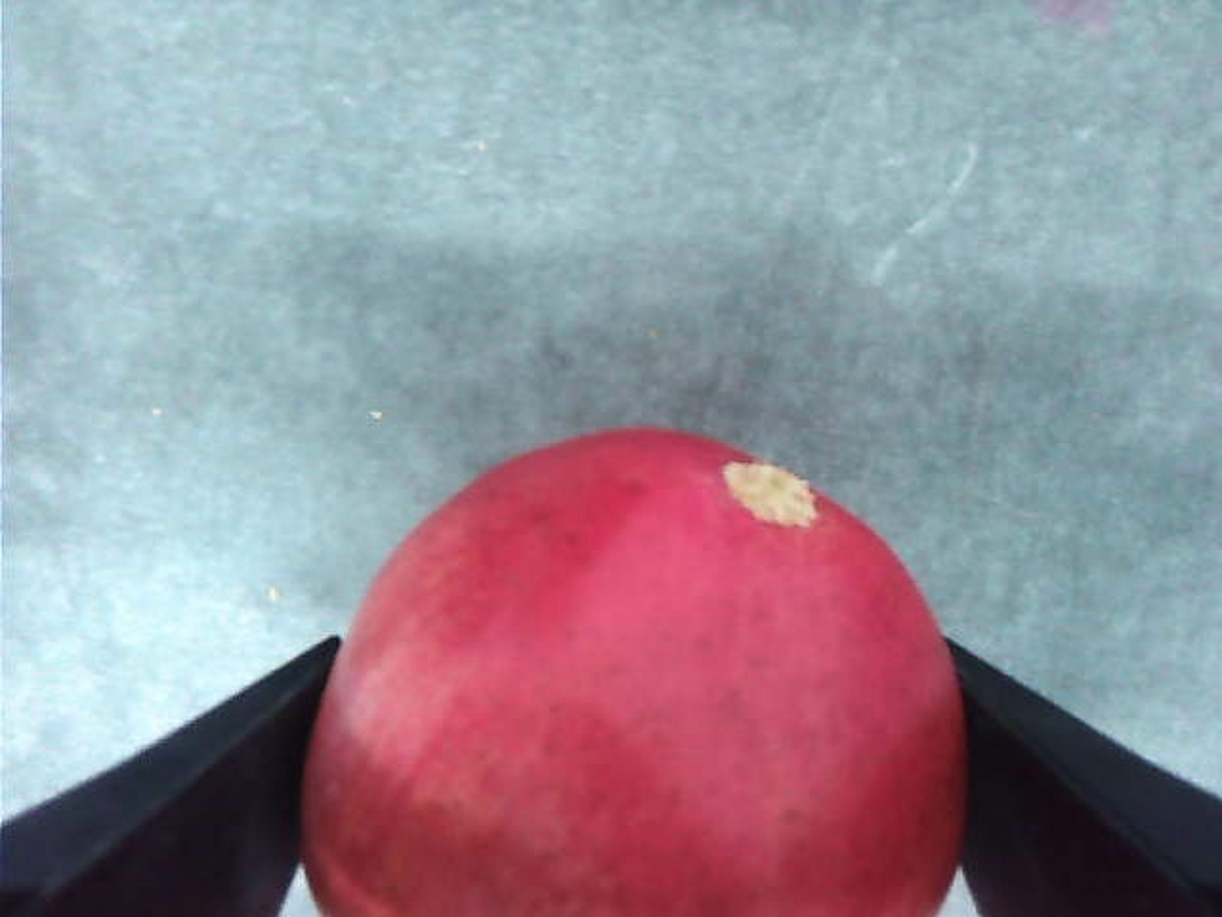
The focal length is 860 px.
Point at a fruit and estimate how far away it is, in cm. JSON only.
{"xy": [642, 682], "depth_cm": 7.8}
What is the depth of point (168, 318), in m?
0.157
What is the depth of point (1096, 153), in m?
0.126
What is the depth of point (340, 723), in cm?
8.8
